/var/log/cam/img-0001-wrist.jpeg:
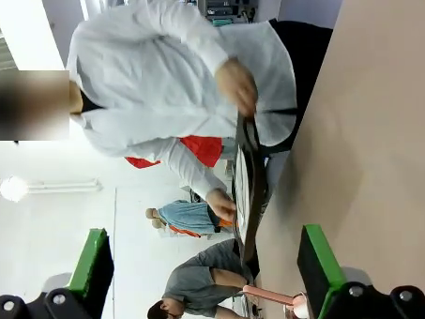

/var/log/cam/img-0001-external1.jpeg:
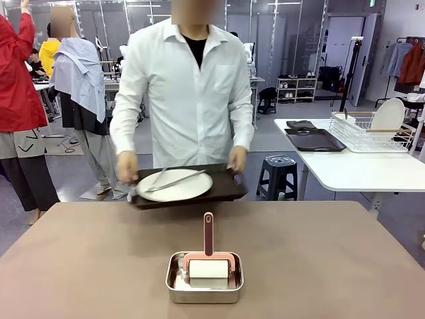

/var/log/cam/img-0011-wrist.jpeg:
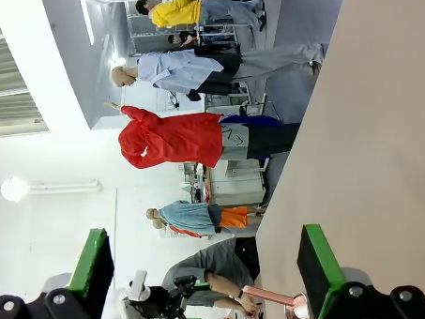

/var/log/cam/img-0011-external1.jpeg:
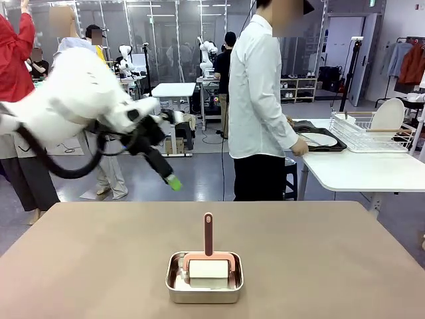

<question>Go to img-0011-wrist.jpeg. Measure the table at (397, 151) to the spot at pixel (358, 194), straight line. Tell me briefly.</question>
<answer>Looks like 0.130 m.</answer>
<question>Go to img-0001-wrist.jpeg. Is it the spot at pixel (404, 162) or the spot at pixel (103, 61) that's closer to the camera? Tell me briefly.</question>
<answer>Looks like the spot at pixel (404, 162).</answer>
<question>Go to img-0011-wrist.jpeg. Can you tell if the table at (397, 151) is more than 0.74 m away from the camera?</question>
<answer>No</answer>
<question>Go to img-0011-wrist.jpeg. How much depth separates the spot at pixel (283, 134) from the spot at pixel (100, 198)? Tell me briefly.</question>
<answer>By about 3.454 m.</answer>
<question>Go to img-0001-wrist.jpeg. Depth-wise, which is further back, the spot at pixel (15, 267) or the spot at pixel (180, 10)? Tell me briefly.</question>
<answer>That's the spot at pixel (15, 267).</answer>
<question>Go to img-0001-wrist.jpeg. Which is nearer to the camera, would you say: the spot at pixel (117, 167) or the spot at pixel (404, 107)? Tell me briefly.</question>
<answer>The spot at pixel (404, 107) sits closer.</answer>
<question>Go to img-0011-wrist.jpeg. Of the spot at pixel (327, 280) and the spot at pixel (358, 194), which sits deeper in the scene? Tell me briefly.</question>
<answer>The spot at pixel (358, 194).</answer>
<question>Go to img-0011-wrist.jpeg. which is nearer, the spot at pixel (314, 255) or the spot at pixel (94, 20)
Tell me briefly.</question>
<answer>The spot at pixel (314, 255) is the nearer one.</answer>
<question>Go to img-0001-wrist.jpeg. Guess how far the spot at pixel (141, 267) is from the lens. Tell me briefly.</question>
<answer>The spot at pixel (141, 267) sits about 5.459 m away.</answer>
